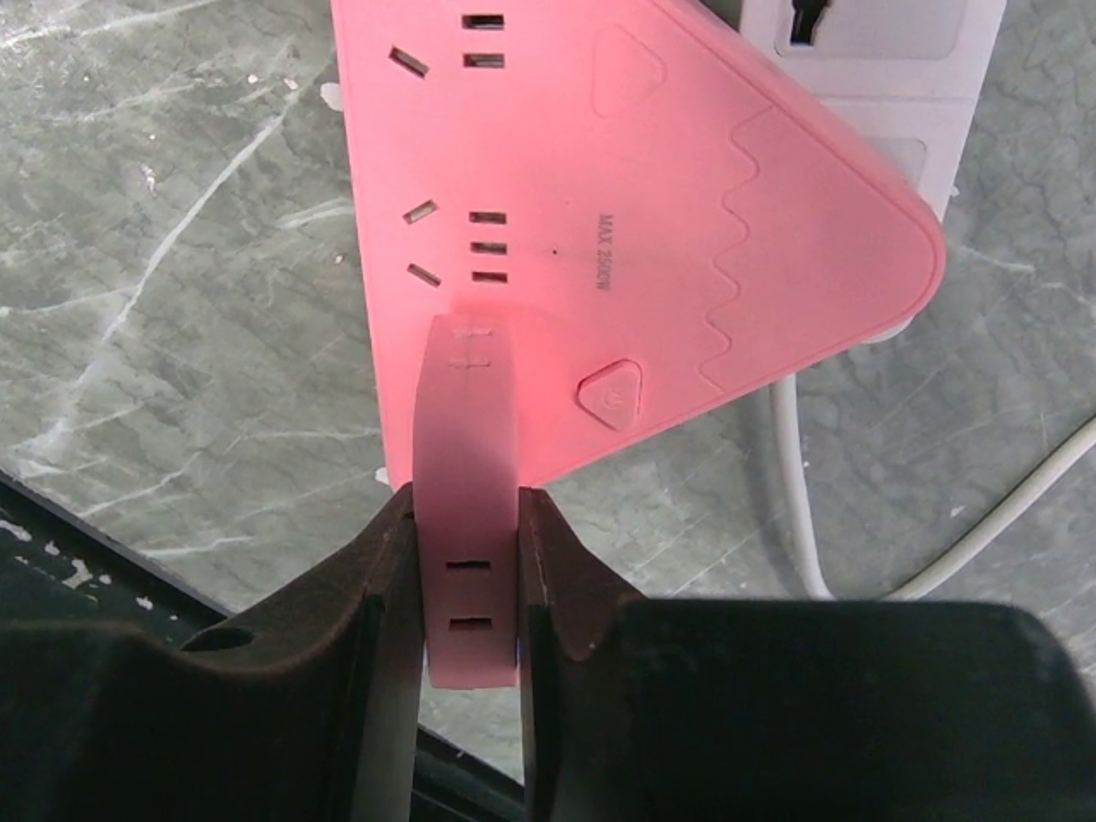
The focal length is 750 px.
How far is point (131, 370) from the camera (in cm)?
19.1
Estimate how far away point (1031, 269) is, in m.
0.232
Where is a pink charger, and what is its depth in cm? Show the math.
Location: (641, 235)
Edge pixels: (374, 348), (937, 281)
Apparent size = √((937 − 374)² + (348 − 281)²) = 567 px
Physical size ≈ 11.4 cm
Depth = focal length × physical size / apparent size = 750 × 11.4 / 567 = 15.1 cm
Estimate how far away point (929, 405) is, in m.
0.254
